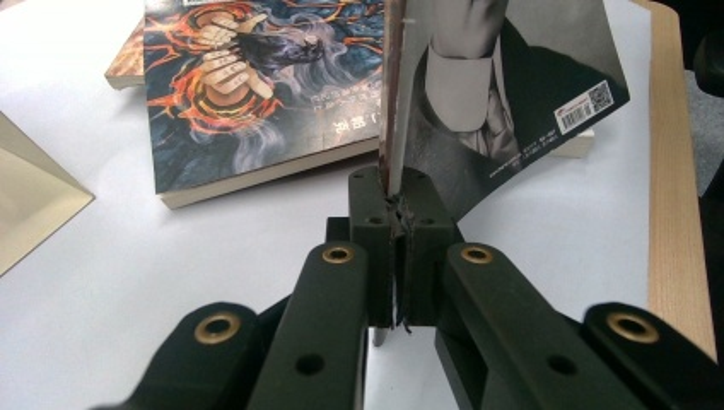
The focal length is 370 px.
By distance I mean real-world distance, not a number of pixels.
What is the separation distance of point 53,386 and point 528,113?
0.23 metres

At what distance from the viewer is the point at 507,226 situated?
7.46 inches

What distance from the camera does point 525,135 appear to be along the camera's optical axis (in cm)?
17.9

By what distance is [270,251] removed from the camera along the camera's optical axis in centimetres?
17.8

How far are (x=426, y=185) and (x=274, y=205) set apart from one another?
0.11 metres

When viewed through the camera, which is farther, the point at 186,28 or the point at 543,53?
the point at 186,28

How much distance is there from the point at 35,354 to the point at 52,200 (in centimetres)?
8.4

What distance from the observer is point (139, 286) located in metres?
0.17

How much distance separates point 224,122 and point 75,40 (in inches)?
7.58

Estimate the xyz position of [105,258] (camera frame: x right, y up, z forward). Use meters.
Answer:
(-0.121, -0.026, 0.174)

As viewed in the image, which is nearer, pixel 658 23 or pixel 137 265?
pixel 137 265

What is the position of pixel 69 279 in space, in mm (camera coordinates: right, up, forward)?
(-133, -34, 167)

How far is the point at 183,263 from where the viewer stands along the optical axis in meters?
0.17

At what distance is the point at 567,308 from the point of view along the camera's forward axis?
16.4 cm

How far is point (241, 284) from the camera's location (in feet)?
0.55

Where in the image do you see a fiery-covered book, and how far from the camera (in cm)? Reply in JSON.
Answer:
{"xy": [256, 84], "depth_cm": 21.2}

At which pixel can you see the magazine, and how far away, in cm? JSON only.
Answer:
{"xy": [502, 94], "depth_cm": 16.5}

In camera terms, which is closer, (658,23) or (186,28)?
(186,28)

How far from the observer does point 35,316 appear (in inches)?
6.17
